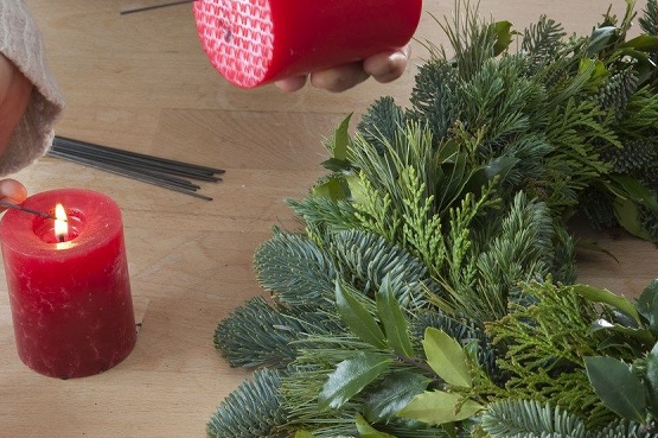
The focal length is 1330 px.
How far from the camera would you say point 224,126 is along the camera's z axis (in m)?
1.03

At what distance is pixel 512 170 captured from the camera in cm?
83

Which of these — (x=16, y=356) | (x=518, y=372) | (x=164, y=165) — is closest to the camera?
(x=518, y=372)

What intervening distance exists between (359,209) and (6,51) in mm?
288

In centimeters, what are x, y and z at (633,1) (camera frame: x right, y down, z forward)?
(23, -16, 99)

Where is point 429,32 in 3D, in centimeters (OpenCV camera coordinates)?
(8, -16, 112)

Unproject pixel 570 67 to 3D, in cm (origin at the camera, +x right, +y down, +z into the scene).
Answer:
(17, -10, 91)

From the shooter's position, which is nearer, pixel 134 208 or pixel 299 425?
pixel 299 425

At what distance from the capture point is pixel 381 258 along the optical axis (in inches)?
30.4

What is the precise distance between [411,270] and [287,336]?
0.29ft

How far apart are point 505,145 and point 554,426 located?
253 mm

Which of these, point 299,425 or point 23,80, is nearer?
point 299,425

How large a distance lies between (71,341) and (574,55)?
391 millimetres

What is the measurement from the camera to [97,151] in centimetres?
100

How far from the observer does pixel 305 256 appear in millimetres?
802

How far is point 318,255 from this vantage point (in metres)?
0.80

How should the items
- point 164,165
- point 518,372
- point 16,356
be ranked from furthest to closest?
point 164,165, point 16,356, point 518,372

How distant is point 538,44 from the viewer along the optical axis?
93cm

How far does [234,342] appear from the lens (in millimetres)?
814

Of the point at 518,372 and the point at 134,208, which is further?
the point at 134,208

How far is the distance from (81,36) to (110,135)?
0.15m

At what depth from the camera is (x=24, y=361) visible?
32.6 inches

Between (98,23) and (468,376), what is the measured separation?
603 mm
